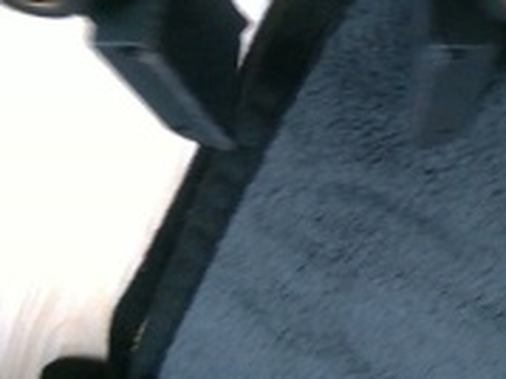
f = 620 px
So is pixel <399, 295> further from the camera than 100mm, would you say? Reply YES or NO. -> YES
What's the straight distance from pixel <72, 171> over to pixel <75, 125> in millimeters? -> 16mm
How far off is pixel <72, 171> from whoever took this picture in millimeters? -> 181mm
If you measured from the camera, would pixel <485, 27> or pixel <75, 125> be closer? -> pixel <485, 27>
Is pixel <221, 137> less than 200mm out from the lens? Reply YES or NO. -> YES
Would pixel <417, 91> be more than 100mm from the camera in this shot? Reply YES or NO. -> NO
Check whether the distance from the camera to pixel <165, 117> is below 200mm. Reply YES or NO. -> YES
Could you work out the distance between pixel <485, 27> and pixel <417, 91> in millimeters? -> 16mm
